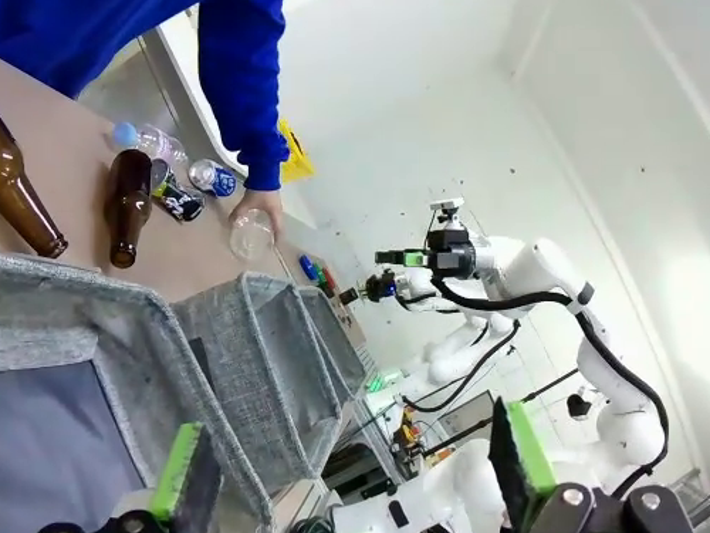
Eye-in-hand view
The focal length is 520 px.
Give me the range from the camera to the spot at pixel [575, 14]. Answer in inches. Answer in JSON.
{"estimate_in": 87.6}

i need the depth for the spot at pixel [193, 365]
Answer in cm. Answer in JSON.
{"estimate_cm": 39.6}

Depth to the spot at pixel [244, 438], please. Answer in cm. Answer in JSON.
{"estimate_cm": 45.5}

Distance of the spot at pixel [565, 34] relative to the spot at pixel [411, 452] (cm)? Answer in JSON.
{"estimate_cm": 226.8}

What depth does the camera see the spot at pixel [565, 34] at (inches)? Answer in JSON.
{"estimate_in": 95.4}

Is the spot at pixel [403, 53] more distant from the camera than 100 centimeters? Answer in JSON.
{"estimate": true}

